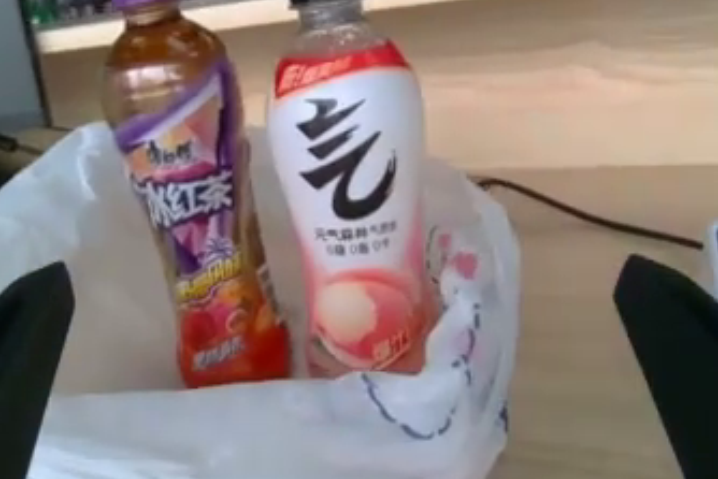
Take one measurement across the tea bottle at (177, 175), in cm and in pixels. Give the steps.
Real size ≈ 5.6 cm
Endpoints: (131, 185), (247, 162)
Size in the image = sqrt((247 - 131)^2 + (185 - 162)^2) = 118 px
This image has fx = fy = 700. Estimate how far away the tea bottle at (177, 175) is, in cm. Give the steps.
Depth = focal length * real size / size in the image = 700 * 5.6 / 118 = 33.2 cm
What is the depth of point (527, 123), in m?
0.61
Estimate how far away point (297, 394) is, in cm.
24.2
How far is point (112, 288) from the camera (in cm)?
40.0
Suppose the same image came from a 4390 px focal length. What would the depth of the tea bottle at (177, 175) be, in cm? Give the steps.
Depth = focal length * real size / size in the image = 4390 * 5.6 / 118 = 208.3 cm
